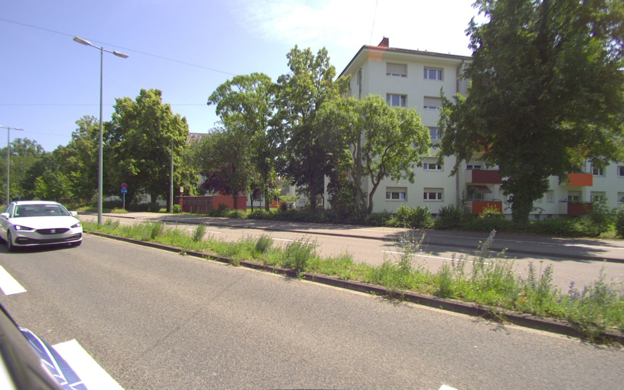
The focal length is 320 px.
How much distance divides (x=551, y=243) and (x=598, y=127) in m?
5.93

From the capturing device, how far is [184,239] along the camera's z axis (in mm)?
9901

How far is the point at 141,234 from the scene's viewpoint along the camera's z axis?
1142cm

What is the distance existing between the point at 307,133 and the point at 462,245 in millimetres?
13039

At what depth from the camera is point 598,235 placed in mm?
14520

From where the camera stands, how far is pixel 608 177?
3285 centimetres

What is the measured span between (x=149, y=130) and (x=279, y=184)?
2256 centimetres

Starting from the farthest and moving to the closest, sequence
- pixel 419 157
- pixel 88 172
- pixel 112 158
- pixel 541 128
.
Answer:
pixel 88 172
pixel 112 158
pixel 419 157
pixel 541 128

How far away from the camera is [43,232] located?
10.4 metres

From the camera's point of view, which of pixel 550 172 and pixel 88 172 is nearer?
pixel 550 172

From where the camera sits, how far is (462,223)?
54.2ft

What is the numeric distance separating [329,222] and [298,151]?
515 centimetres

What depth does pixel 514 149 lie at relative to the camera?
14.6m

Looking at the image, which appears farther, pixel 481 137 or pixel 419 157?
pixel 419 157

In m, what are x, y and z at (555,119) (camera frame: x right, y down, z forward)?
(10.75, -3.13, 14.03)

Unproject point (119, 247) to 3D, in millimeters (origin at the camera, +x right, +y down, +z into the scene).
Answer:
(-5677, 1588, 9819)

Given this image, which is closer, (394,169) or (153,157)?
(394,169)

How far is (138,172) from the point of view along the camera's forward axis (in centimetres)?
4565

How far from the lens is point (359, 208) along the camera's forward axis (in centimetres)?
2041

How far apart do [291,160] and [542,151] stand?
58.0ft

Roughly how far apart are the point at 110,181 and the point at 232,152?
23.7m

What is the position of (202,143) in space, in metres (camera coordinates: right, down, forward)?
(-10.16, -4.73, 31.43)

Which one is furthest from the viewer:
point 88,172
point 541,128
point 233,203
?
point 88,172
